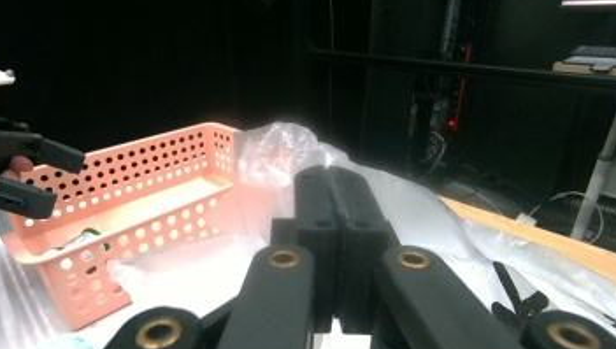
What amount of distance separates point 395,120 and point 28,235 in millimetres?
1461

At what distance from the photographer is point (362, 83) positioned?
148.0 centimetres

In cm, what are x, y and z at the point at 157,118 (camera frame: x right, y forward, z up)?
(-51.8, 129.7, 19.2)

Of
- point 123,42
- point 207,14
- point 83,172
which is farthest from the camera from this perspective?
point 207,14

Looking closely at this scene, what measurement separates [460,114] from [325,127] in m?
0.849

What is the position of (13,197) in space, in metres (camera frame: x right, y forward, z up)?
(-0.216, 0.270, -0.017)

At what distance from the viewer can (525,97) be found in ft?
5.581

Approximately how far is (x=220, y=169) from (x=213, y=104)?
3.124ft

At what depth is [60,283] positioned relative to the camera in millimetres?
286

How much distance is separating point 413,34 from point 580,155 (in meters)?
0.810

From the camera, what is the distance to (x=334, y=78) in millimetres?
1547

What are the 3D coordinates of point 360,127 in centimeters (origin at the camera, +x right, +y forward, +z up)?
(21.0, 155.2, 19.0)

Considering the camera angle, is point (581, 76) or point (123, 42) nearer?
point (581, 76)

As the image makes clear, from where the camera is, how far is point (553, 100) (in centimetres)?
158.4

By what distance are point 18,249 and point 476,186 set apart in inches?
80.32

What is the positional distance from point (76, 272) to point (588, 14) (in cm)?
191.0

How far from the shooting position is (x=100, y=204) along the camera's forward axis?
483 mm

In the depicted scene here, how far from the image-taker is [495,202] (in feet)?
6.093

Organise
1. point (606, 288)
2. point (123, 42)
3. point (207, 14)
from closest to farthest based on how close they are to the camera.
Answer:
1. point (606, 288)
2. point (123, 42)
3. point (207, 14)

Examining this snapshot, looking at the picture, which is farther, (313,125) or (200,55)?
(313,125)

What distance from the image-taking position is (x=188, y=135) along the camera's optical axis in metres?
0.557

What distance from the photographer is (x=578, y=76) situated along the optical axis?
905mm

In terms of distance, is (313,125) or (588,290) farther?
(313,125)
